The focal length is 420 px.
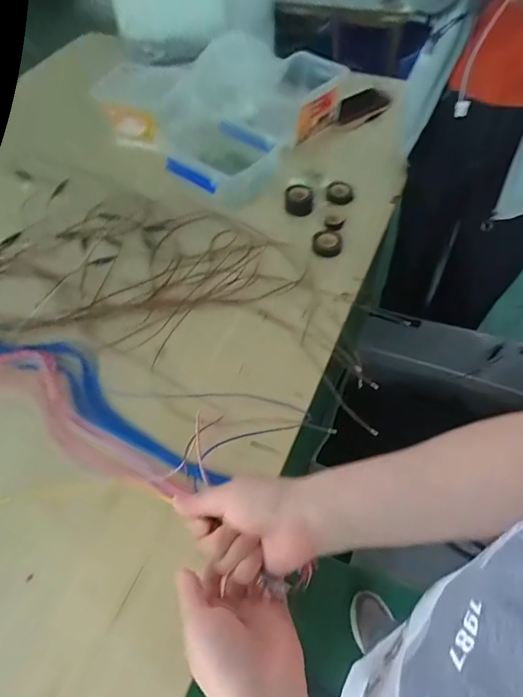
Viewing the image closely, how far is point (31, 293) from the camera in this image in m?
0.776

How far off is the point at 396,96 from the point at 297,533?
111.1cm

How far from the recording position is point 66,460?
22.92 inches

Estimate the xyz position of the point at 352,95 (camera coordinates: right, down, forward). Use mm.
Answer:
(229, -633, 1043)

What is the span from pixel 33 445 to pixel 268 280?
1.504 feet

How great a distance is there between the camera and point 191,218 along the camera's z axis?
0.867 m

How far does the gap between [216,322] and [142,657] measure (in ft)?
1.559

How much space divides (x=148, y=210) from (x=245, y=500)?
2.277ft

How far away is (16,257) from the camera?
801 mm

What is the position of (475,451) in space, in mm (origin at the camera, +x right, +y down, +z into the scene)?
(165, 80, 322)

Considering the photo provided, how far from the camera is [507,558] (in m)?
0.214

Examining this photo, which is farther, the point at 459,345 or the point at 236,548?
the point at 459,345

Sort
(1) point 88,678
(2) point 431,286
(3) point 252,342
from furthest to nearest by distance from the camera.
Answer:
(2) point 431,286
(3) point 252,342
(1) point 88,678

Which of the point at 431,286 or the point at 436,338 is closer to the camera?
the point at 436,338

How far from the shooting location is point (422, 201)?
3.123ft

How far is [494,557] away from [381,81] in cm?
112.2

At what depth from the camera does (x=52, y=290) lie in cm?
76.2

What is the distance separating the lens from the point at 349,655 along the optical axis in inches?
37.92

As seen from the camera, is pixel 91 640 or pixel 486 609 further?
pixel 91 640

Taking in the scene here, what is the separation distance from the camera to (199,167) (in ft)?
2.794

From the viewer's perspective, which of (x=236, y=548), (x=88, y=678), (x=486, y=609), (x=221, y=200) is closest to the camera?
(x=486, y=609)

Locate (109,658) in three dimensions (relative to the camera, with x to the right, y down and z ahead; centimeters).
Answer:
(-17.4, 35.4, 47.5)

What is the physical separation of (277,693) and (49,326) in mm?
646
